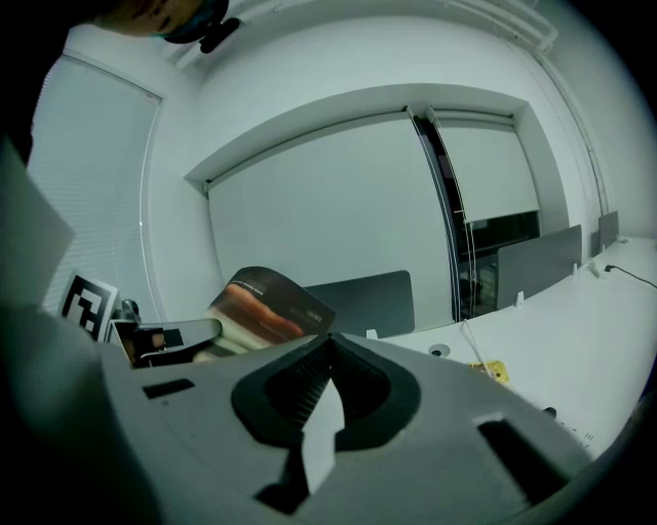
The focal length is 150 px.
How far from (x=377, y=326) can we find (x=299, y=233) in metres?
0.526

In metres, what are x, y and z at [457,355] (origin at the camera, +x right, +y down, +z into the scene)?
(0.363, 0.284, 0.328)

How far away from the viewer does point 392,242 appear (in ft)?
2.116

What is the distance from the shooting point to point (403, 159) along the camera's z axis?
23.49 inches

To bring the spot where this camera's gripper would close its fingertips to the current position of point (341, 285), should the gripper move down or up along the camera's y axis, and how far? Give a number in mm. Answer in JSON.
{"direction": "down", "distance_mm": 42}

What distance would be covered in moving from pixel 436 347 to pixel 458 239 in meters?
0.520

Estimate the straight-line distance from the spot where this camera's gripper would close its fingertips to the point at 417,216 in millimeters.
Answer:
675

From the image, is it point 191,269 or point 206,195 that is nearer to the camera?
point 191,269

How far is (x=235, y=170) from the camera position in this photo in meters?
0.771

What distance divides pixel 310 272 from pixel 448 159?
910 millimetres

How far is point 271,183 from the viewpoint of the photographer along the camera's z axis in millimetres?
730

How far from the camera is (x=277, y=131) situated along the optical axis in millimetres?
633

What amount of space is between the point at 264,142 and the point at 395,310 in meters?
1.005

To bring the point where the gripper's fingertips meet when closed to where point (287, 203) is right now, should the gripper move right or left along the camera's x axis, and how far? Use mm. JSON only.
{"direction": "left", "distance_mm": 209}

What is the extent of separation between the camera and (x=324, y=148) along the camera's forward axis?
0.660 meters

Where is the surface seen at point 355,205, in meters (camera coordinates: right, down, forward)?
(0.106, -0.230, 0.661)

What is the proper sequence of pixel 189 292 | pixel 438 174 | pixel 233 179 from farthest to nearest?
pixel 233 179 > pixel 189 292 > pixel 438 174

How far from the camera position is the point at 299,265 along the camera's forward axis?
0.739 meters

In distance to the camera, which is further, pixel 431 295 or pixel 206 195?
pixel 206 195

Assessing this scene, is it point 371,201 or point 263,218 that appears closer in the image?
point 371,201

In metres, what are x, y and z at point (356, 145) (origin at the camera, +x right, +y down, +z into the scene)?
(0.117, -0.531, 0.631)

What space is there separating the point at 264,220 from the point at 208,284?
21.04 inches

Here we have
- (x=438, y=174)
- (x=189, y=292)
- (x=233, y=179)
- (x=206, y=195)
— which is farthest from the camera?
(x=206, y=195)

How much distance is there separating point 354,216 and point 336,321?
441 mm

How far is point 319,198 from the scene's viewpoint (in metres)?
0.689

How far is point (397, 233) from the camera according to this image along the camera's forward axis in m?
0.637

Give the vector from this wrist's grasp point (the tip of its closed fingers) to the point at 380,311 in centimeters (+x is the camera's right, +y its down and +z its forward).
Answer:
(17.2, 13.0, 38.9)
